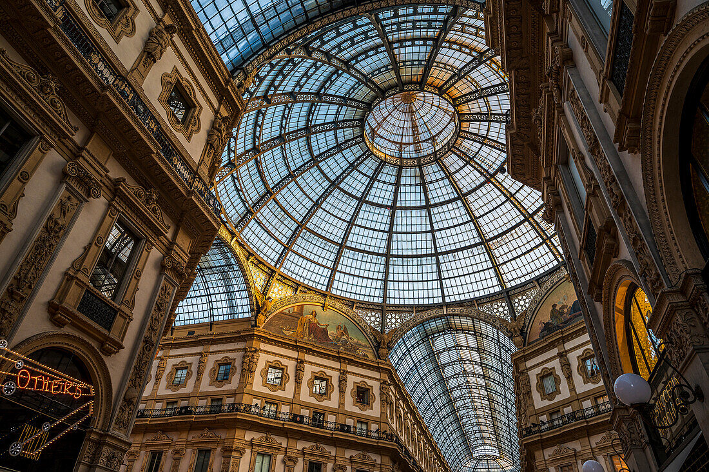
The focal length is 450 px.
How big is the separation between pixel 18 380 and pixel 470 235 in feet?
125

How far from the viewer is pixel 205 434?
29.1m

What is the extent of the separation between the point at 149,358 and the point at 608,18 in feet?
53.1

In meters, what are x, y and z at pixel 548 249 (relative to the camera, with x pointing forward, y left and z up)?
(38.88, -16.81, -1.15)

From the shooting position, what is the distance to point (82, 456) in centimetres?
1178

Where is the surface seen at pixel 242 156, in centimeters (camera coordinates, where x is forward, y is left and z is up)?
(3516, 878, 625)

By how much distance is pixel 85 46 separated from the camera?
42.7 ft

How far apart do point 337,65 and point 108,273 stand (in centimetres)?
2492

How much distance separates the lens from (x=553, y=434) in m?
29.7

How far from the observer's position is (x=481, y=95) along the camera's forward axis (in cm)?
3572

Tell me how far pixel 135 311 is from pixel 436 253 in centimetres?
3331

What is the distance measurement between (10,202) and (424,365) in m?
47.8

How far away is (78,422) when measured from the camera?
1196cm

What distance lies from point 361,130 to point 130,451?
99.2 ft

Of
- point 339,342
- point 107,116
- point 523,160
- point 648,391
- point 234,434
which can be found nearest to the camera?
point 648,391

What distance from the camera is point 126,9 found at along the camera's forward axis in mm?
15148

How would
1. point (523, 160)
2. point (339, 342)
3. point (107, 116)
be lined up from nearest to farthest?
point (107, 116)
point (523, 160)
point (339, 342)

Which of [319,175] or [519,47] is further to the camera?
[319,175]

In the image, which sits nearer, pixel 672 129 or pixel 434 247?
pixel 672 129

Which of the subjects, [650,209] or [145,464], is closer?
[650,209]

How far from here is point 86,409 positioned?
12414 millimetres

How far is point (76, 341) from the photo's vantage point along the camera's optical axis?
12.2 metres

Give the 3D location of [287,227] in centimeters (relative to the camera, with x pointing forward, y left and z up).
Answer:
(4047, 608, 73)
